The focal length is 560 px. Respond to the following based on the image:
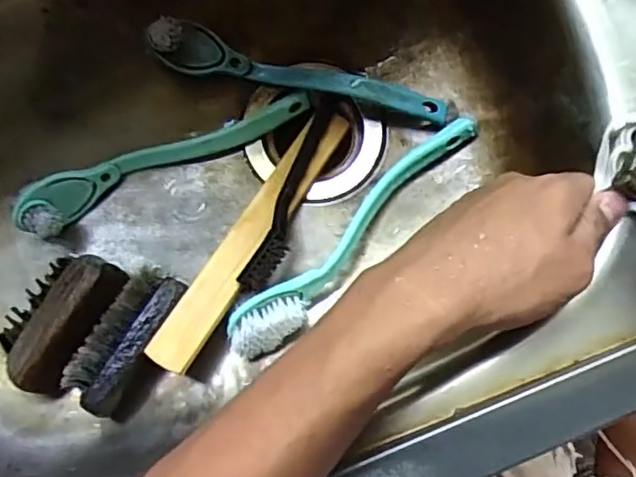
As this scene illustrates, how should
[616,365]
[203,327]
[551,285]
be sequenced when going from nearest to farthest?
[551,285] → [616,365] → [203,327]

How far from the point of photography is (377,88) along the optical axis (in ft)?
1.35

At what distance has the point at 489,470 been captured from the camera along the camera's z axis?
27.2cm

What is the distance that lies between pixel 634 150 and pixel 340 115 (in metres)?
0.23

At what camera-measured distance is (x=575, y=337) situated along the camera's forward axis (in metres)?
0.29

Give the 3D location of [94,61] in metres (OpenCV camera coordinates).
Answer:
(-0.175, -0.139, 0.449)

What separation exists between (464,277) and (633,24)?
0.642 feet

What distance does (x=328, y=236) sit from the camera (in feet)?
1.40

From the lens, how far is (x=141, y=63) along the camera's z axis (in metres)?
0.45

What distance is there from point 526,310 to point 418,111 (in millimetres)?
206

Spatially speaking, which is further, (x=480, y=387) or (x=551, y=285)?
(x=480, y=387)

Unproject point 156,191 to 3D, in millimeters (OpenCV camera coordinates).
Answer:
(-124, -36, 437)

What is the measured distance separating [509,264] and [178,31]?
0.30 meters

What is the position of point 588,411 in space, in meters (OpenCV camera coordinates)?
(0.140, 0.089, 0.281)

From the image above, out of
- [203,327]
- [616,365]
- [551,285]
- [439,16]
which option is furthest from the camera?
[439,16]

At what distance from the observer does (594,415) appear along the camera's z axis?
281 mm

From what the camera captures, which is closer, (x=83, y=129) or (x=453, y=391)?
(x=453, y=391)

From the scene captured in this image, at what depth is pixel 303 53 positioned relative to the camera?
45.3cm

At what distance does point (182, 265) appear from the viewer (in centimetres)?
42.4

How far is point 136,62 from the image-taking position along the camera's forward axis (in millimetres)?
454

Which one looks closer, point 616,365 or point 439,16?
point 616,365

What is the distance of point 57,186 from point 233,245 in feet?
0.44

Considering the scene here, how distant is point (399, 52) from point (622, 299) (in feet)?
0.84
